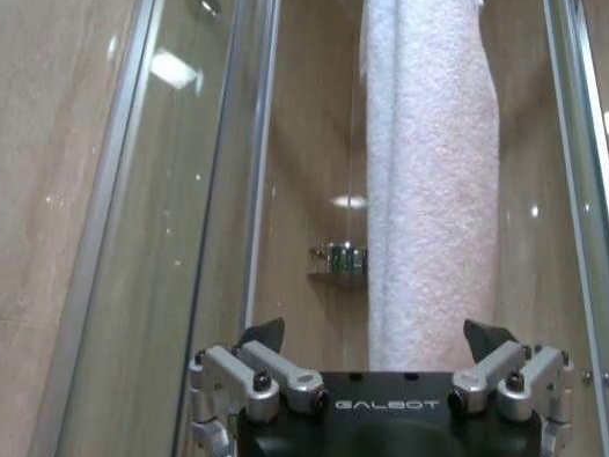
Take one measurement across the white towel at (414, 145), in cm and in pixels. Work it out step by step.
Real size ≈ 14.5 cm
Opposite edges: (367, 147), (497, 143)
Apparent size = √((497 - 367)² + (147 - 143)²) = 130 px
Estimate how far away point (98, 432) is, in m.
0.647
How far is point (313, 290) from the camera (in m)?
1.260
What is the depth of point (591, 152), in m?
0.653
